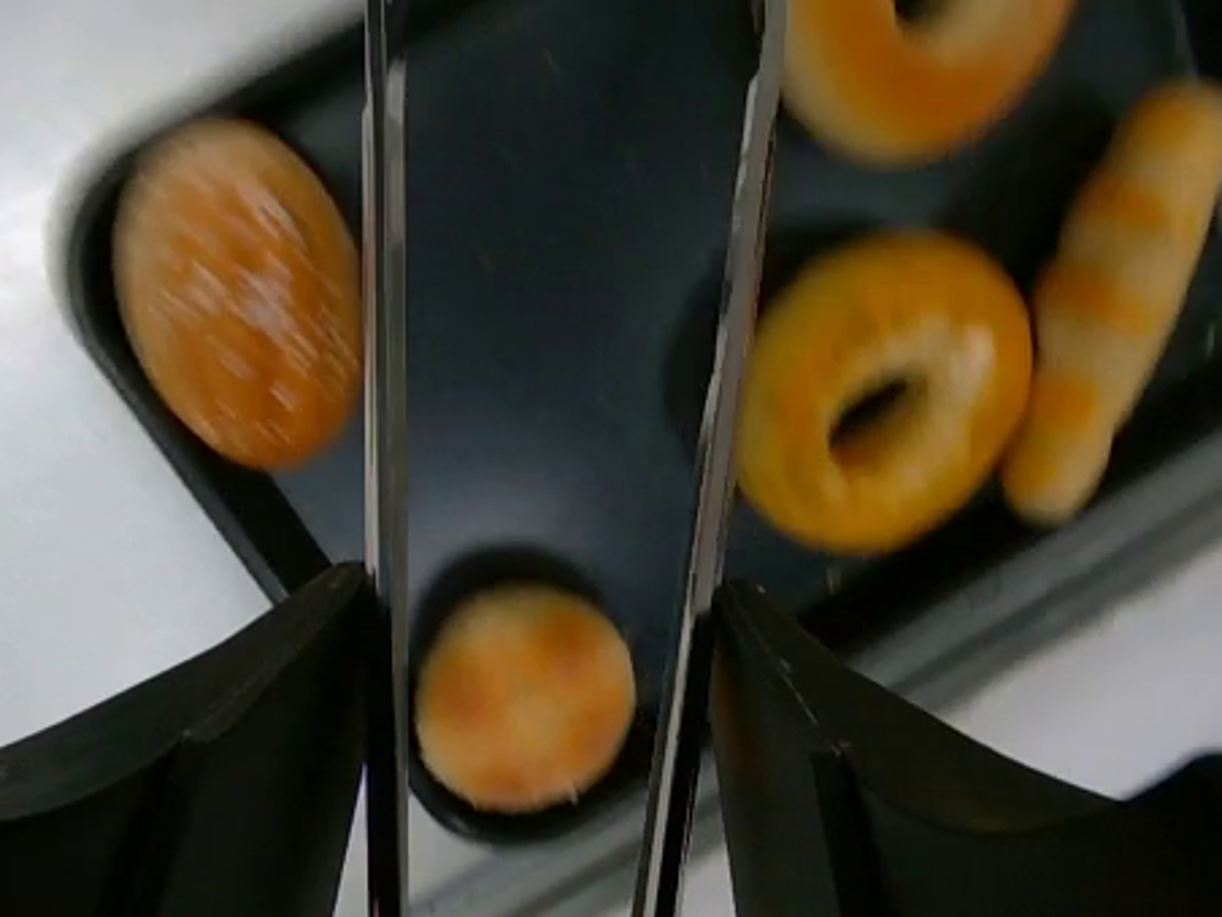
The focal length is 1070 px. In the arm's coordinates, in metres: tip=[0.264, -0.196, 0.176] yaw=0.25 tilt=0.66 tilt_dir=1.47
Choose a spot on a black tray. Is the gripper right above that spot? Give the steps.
Black tray: pixel (571, 87)
Spot straight below the gripper: (413, 382)
Gap right in the picture ≈ 0.044 m
Gap up in the picture ≈ 0.081 m
Picture right, in the arm's axes = (cos(yaw), sin(yaw)) = (cos(0.25), sin(0.25)) = (0.969, 0.247)
Picture up, in the arm's axes = (-sin(yaw), cos(yaw)) = (-0.247, 0.969)
Move = gap right · picture right + gap up · picture up = 0.044 · (0.969, 0.247) + 0.081 · (-0.247, 0.969) = (0.023, 0.089) m
New position = tip + move = (0.264, -0.196) + (0.023, 0.089) = (0.287, -0.107) m
Distance to move = √(0.023² + 0.089²) = 0.092 m
Lined up (within 0.02 m)? 0.092 ≥ 0.02, so no
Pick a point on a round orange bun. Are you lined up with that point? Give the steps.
Round orange bun: pixel (896, 87)
Spot straight below the gripper: (413, 382)
Gap right in the picture ≈ 0.124 m
Gap up in the picture ≈ 0.081 m
Picture right, in the arm's axes = (cos(yaw), sin(yaw)) = (cos(0.25), sin(0.25)) = (0.969, 0.247)
Picture up, in the arm's axes = (-sin(yaw), cos(yaw)) = (-0.247, 0.969)
Move = gap right · picture right + gap up · picture up = 0.124 · (0.969, 0.247) + 0.081 · (-0.247, 0.969) = (0.100, 0.109) m
New position = tip + move = (0.264, -0.196) + (0.100, 0.109) = (0.364, -0.087) m
Distance to move = √(0.100² + 0.109²) = 0.148 m
Lined up (within 0.02 m)? 0.148 ≥ 0.02, so no
